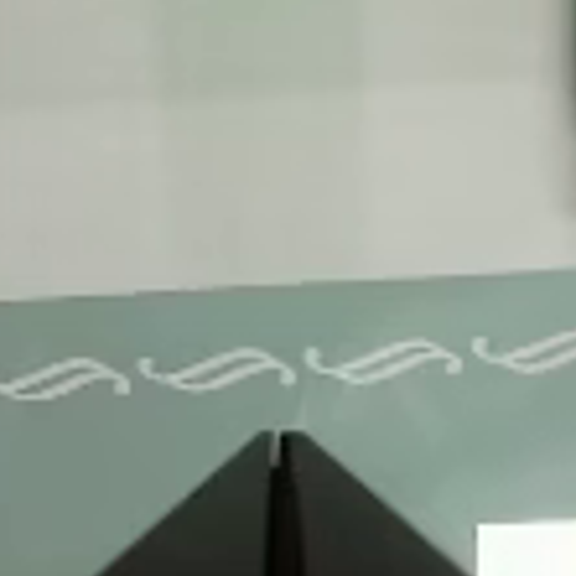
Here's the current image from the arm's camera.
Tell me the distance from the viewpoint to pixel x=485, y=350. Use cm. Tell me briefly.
From the lens, pixel x=485, y=350 is about 27.4 cm away.
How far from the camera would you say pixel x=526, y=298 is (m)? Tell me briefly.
The distance between the lens and pixel x=526, y=298 is 0.270 m.
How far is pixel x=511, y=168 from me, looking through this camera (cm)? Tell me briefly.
The distance from the camera to pixel x=511, y=168 is 25.8 cm.
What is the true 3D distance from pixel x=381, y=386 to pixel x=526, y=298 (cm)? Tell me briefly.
The direct distance between pixel x=381, y=386 and pixel x=526, y=298 works out to 3.9 cm.
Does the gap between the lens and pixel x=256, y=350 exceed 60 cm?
Nope
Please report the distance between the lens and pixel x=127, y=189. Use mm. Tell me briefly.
The depth of pixel x=127, y=189 is 257 mm.
